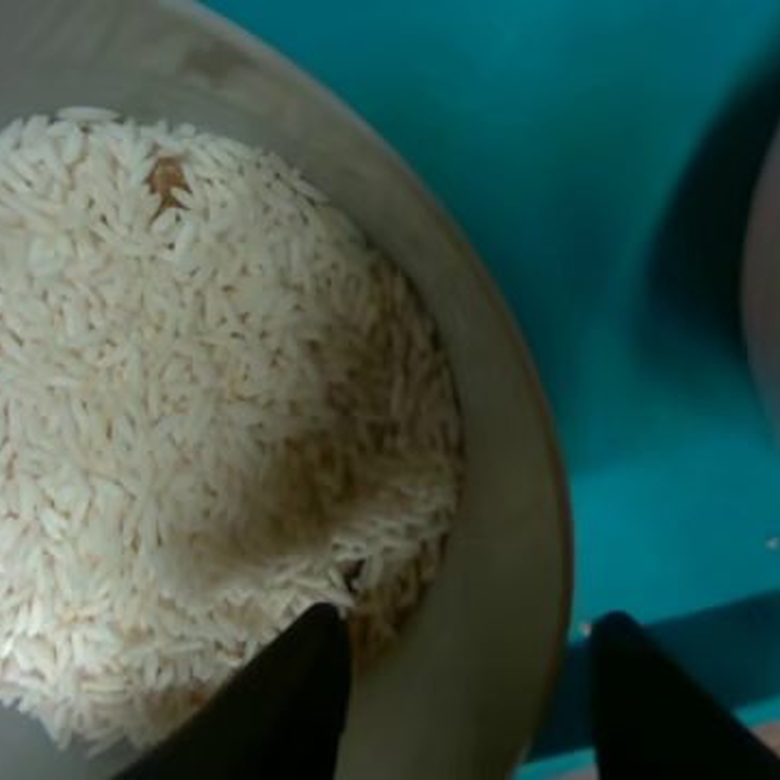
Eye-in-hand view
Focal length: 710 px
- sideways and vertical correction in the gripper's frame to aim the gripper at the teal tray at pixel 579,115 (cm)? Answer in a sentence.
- The in-plane displacement from the gripper axis to the teal tray at pixel 579,115 amounts to 2 cm right and 6 cm up.
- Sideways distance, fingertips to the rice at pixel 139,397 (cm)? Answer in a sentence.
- The left/right displacement of the rice at pixel 139,397 relative to the tool tip is 5 cm left.
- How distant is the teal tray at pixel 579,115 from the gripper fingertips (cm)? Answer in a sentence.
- The teal tray at pixel 579,115 sits 8 cm from the gripper's fingertips.
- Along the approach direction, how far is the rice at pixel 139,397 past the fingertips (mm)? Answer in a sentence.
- In the gripper's forward direction, the gap from the tips to the rice at pixel 139,397 measures 26 mm.
